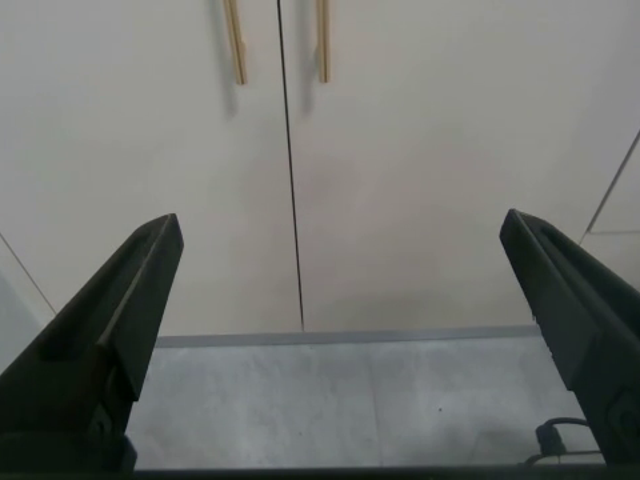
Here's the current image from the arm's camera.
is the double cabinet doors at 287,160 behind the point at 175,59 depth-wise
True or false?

True.

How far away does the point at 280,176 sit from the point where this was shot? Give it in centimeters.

Somewhere near 49.8cm.

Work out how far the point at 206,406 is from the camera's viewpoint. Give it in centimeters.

I'd estimate 70.2cm.

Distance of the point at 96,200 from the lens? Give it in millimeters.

The point at 96,200 sits about 504mm away.

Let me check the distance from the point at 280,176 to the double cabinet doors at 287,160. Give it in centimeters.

Just about 2.3cm.

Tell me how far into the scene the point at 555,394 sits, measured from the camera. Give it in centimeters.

It's 71.9cm away.

